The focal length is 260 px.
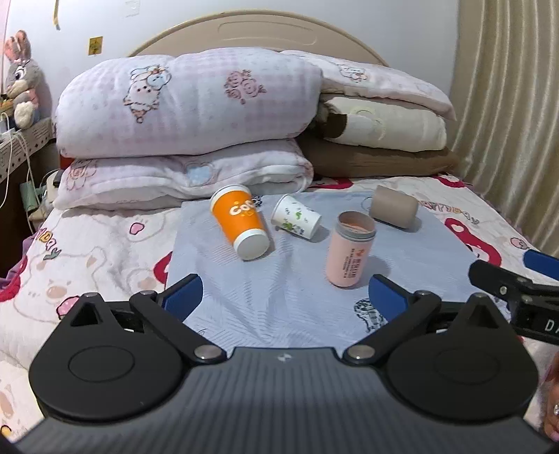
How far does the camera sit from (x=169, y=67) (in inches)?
17.82

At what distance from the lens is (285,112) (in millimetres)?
531

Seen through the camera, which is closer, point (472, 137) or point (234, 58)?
point (234, 58)

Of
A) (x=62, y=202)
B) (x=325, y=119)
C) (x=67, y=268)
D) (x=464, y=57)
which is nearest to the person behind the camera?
(x=67, y=268)

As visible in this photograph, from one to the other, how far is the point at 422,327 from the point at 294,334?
0.27 meters

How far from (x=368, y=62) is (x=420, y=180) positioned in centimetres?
59.0

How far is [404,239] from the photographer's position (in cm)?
51.6

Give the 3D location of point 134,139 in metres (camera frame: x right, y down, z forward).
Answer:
(-0.299, -0.153, 0.448)

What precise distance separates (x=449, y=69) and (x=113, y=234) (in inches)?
66.70

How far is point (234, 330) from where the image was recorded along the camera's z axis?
31.2cm

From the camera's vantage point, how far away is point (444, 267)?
0.44 m

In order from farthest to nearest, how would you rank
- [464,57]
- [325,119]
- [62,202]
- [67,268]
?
[464,57] → [325,119] → [62,202] → [67,268]

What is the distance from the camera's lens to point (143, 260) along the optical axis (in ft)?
1.41

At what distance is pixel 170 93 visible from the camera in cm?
44.4

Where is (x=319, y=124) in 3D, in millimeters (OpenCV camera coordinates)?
(105, -262, 716)

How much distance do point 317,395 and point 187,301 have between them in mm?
88

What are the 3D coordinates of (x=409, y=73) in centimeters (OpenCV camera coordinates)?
(65.9, -73.8, 109.2)

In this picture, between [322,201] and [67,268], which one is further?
[322,201]

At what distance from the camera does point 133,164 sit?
48.6cm

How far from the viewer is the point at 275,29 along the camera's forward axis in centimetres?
84.1

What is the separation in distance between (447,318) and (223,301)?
12.68 inches

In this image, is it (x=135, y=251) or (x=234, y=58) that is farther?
(x=234, y=58)

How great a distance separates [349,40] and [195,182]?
35.79 inches
